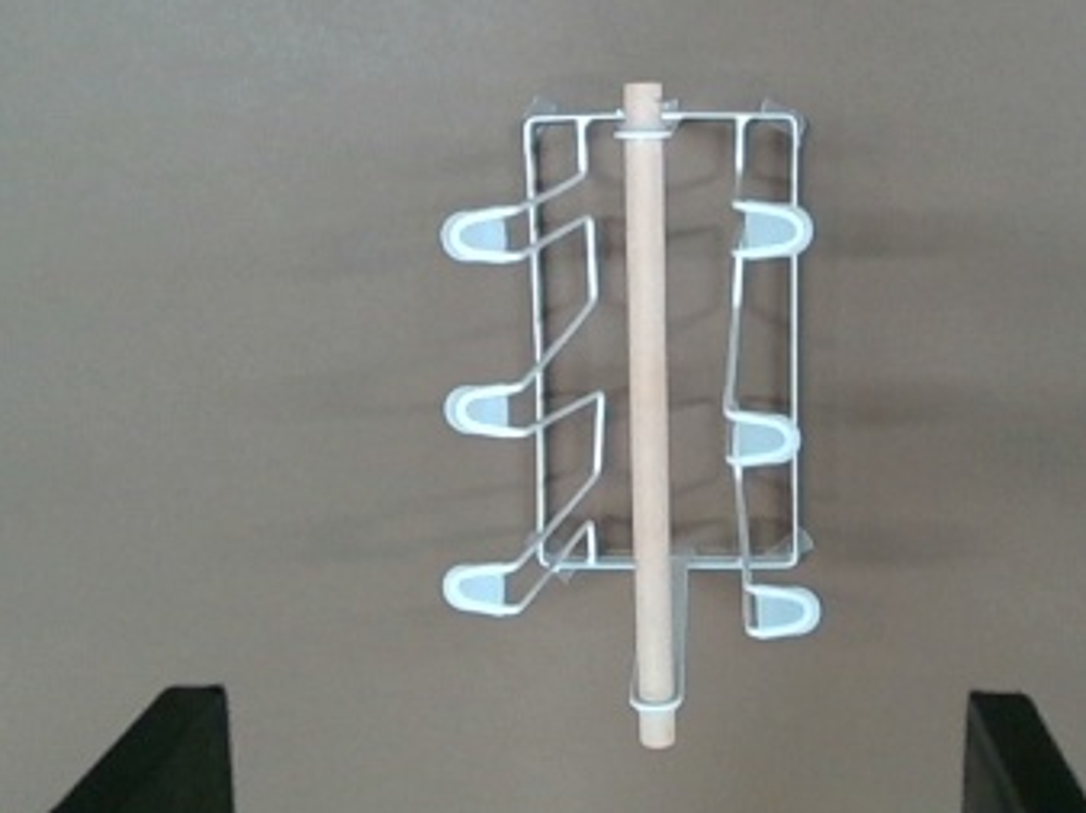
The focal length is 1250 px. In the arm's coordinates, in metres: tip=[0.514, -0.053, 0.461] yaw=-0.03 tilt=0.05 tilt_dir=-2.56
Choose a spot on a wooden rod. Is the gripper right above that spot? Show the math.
Wooden rod: at (640, 98)
Spot straight below the gripper: (693, 313)
Gap right in the image ~ -0.012 m
Gap up in the image ~ 0.100 m
Image right, in the arm's axes = (cos(yaw), sin(yaw)) = (cos(-0.03), sin(-0.03)) = (1.000, -0.030)
Image up, in the arm's axes = (-sin(yaw), cos(yaw)) = (0.030, 1.000)
Move = gap right * image right + gap up * image up = -0.012 * (1.000, -0.030) + 0.100 * (0.030, 1.000) = (-0.009, 0.100) m
Goal = tip + move = (0.514, -0.053) + (-0.009, 0.100) = (0.505, 0.047) m
Distance to move = sqrt((-0.009)**2 + 0.100**2) = 0.100 m
Lined up (within 0.02 m)? 0.100 >= 0.02, so no
